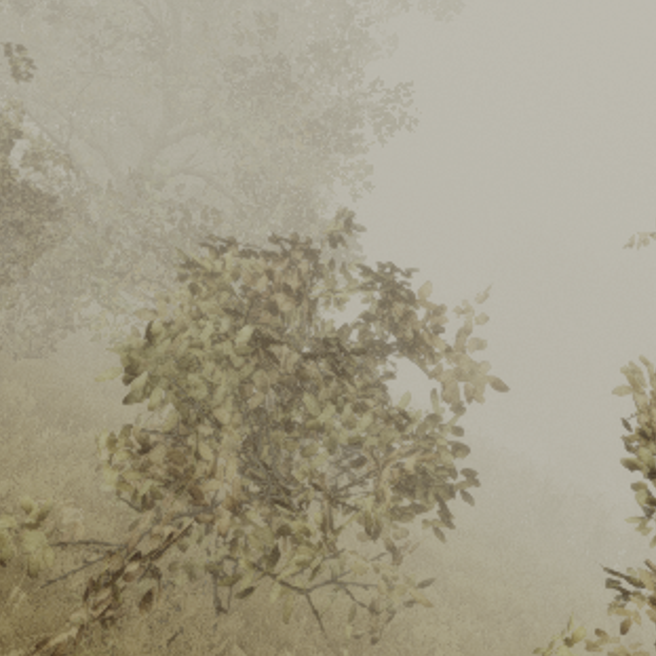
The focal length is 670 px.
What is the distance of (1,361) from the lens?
11058mm

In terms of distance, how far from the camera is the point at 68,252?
12680 mm

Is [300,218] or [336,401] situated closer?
[336,401]

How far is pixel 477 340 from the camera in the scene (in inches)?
231

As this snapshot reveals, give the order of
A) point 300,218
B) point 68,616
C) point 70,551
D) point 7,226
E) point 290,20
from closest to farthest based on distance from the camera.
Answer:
point 68,616, point 70,551, point 7,226, point 300,218, point 290,20

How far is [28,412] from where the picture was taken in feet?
33.3

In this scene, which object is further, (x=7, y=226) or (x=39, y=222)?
(x=7, y=226)

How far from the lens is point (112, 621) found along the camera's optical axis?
5078mm

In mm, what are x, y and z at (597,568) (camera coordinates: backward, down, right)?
(-19079, 5829, 6864)

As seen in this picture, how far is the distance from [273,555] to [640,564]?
58.5ft

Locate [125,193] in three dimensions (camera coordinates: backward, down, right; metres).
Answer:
(-16.17, -3.41, -5.01)

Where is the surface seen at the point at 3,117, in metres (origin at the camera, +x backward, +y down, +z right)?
(-7.11, -2.37, -3.63)

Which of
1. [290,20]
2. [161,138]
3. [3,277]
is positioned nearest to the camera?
[3,277]

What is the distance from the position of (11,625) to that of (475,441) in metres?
31.4
